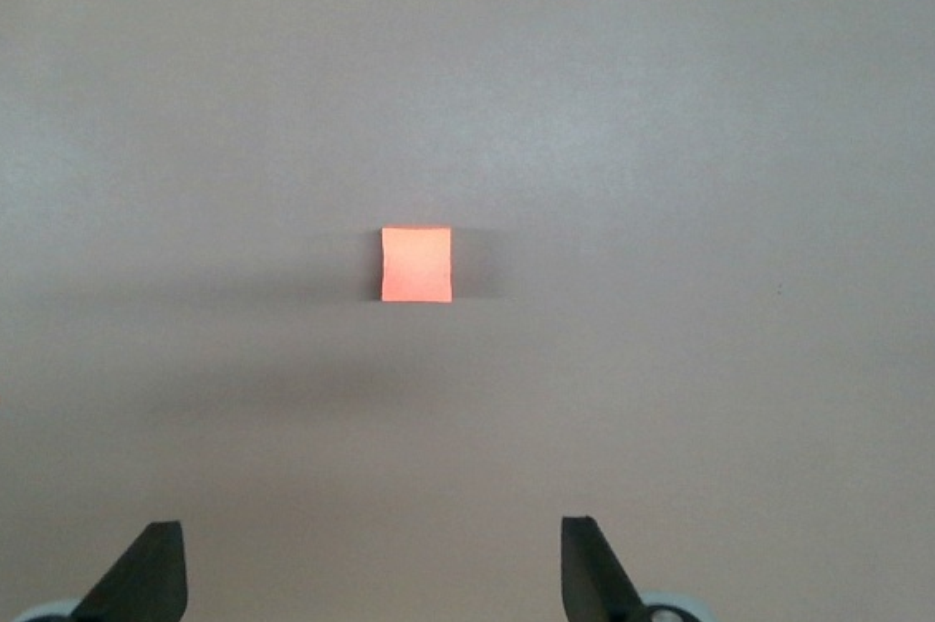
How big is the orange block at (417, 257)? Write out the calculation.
Real size: about 6.3 cm
Edges: (417, 227), (417, 301)
Size in pixels = 301 - 227 = 74 px
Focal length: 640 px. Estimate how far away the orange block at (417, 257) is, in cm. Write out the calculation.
Distance = focal length * real size / size in pixels = 640 * 6.3 / 74 = 54.5 cm
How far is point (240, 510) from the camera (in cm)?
64.9
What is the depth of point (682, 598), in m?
0.642
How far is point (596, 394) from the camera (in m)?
0.614
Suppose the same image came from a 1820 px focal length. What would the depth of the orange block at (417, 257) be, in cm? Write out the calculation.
Distance = focal length * real size / size in pixels = 1820 * 6.3 / 74 = 154.9 cm
